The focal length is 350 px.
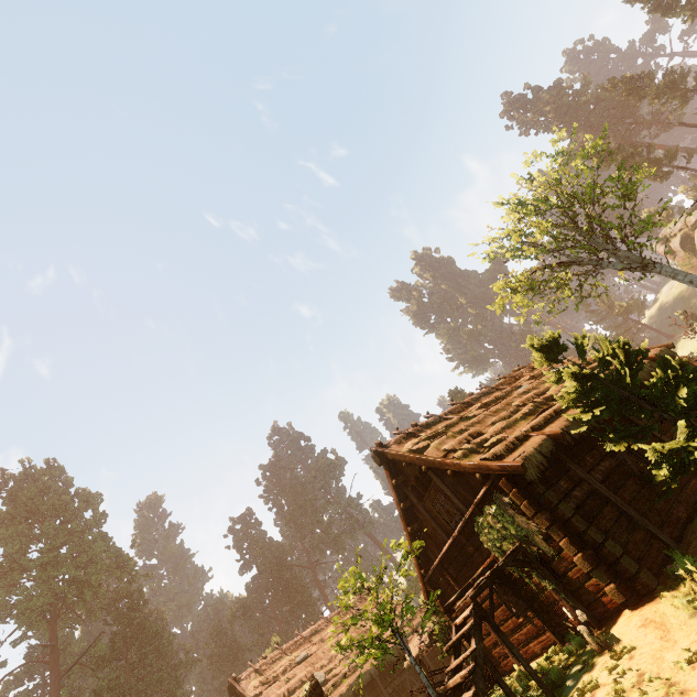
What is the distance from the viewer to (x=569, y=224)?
21.1 meters

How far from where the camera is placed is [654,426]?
353 inches

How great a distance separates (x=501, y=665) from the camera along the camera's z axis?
12112mm

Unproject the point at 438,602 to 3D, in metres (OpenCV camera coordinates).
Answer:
(3.55, 9.95, 13.79)

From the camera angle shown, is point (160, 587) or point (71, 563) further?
point (160, 587)

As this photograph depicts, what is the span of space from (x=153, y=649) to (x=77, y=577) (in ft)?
41.4

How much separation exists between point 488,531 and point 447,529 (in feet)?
8.50

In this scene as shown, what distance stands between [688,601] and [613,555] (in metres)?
1.35

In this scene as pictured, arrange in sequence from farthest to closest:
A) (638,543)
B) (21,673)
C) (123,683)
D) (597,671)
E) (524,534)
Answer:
(21,673) → (123,683) → (524,534) → (638,543) → (597,671)

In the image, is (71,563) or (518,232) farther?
(71,563)

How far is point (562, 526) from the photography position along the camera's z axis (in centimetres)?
865

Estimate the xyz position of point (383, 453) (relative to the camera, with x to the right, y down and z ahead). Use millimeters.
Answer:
(1423, 4180, 14081)

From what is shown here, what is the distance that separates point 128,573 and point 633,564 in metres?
60.1

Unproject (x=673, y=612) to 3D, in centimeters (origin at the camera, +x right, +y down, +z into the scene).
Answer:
(619, 503, 670)

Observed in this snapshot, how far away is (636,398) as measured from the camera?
9240 millimetres

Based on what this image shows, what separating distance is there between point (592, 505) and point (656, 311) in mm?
83755

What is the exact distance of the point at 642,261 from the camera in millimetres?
19714

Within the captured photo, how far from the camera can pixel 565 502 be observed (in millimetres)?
9194

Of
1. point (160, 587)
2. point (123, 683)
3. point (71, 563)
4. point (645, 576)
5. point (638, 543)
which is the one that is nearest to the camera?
point (645, 576)

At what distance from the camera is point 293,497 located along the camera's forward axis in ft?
215

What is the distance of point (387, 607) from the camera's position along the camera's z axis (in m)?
9.77

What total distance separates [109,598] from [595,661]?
2684 inches

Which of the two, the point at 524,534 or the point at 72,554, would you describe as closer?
the point at 524,534
